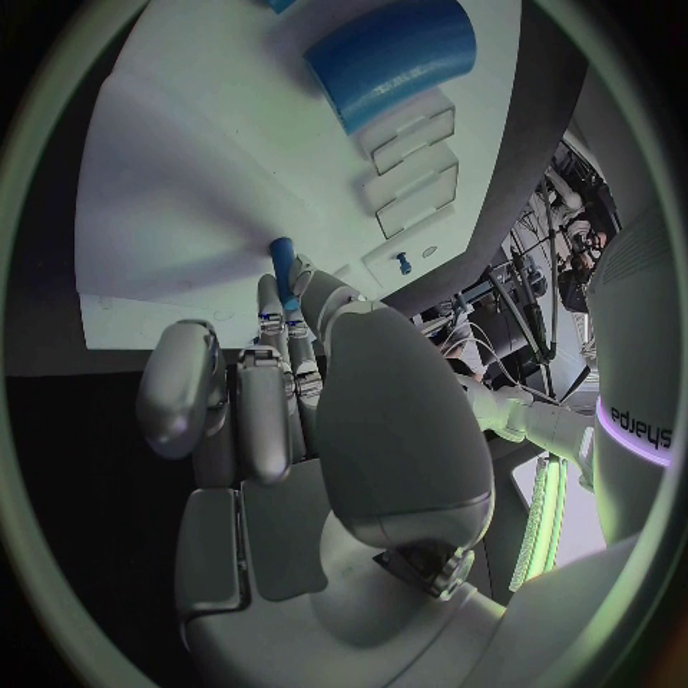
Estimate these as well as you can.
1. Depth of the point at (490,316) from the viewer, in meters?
Approximately 1.166 meters.
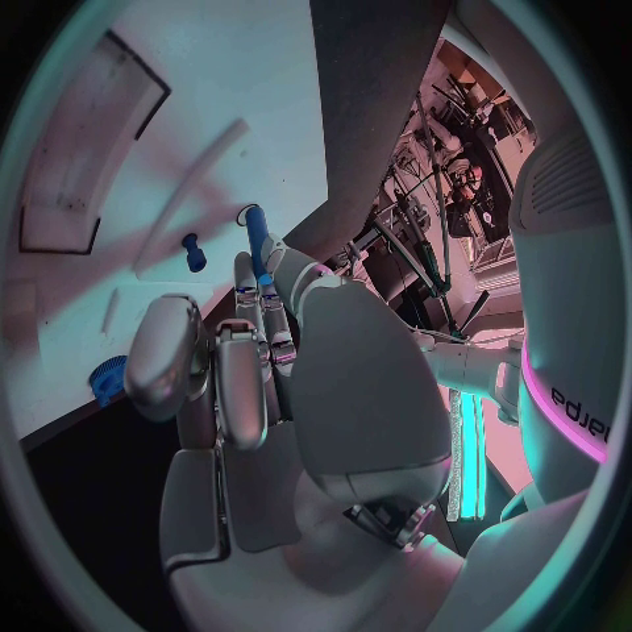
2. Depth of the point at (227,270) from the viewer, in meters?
Approximately 0.194 meters.
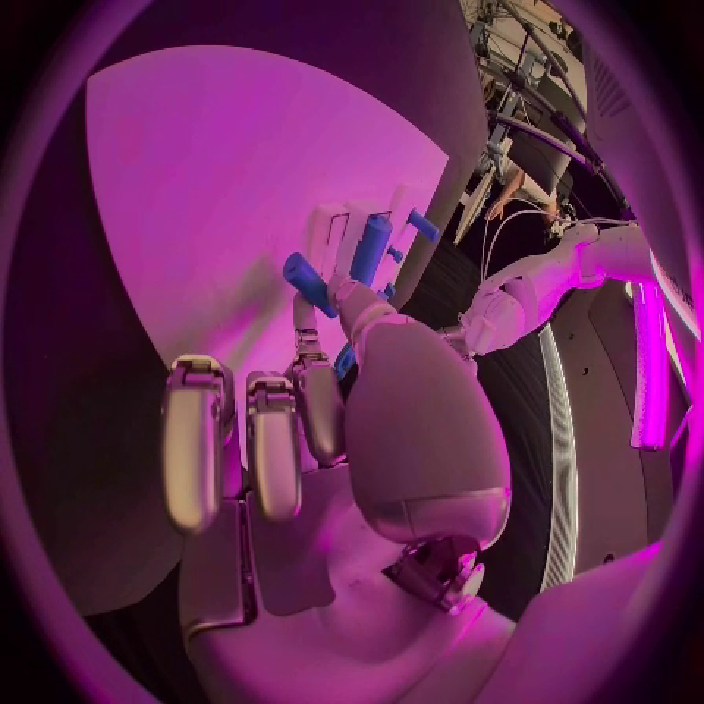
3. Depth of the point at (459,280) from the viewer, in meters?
Approximately 1.702 meters.
